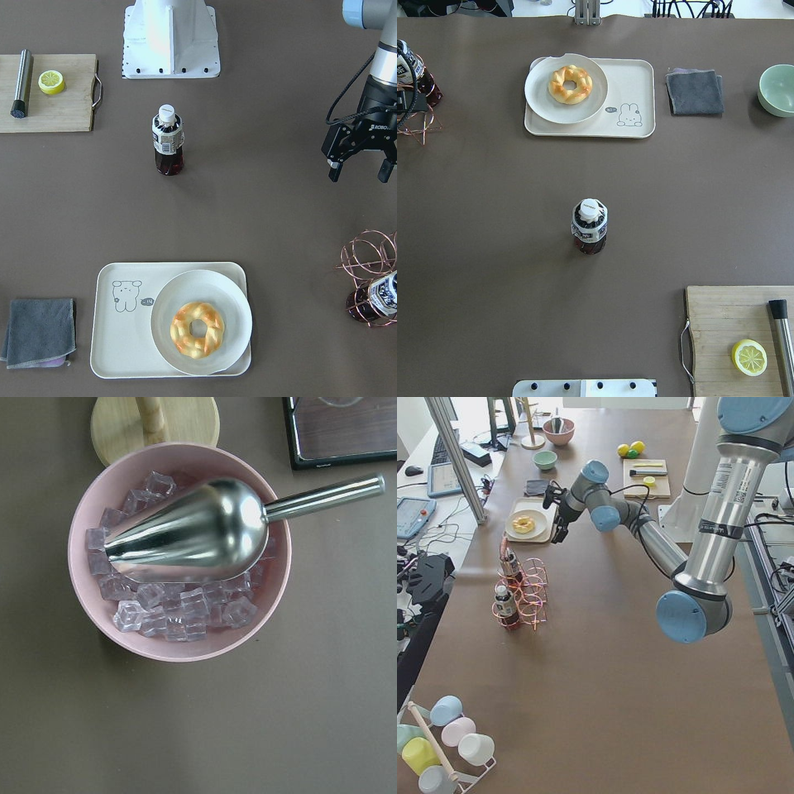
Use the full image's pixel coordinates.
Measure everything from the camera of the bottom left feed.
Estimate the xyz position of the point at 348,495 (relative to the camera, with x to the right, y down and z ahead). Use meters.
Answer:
(0.123, -0.083, 0.319)

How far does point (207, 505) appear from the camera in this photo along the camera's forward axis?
32.9cm

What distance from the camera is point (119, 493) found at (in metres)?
0.381

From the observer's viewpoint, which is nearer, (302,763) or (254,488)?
(254,488)

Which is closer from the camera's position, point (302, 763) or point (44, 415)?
point (302, 763)

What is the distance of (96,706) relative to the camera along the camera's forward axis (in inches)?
16.75

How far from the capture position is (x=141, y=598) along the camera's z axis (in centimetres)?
37.7

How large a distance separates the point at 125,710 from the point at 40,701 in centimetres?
9.7

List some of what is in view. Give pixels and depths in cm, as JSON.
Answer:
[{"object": "ice bowl", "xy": [181, 650], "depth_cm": 36.0}]

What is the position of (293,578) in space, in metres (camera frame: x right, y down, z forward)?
(0.108, -0.019, 0.442)

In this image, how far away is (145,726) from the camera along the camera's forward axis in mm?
424

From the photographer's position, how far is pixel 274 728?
1.395 ft

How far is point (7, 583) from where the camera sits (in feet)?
1.432

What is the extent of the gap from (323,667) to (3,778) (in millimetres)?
376

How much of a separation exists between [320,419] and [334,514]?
0.372ft

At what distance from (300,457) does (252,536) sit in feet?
0.544

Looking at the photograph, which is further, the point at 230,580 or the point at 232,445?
the point at 232,445

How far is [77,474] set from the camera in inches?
17.66
